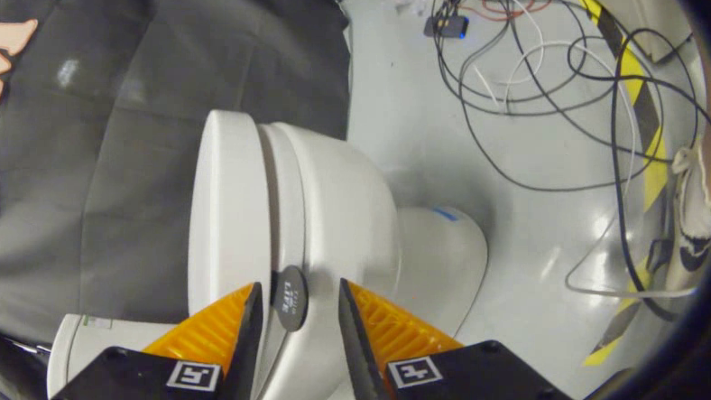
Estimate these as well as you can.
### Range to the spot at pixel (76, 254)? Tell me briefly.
Close to 44.4 cm.

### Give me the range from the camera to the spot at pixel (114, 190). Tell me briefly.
The depth is 51.2 cm.

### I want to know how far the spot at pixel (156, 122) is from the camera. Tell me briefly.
About 57.3 cm from the camera.

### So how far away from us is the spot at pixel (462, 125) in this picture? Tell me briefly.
The camera is 51.2 cm from the spot at pixel (462, 125).

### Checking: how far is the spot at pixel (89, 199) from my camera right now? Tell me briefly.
Around 47.1 cm.

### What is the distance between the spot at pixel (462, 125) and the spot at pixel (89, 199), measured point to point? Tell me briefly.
approx 81.6 cm

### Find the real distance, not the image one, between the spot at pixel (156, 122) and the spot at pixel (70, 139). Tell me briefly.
The distance is about 23.3 cm.

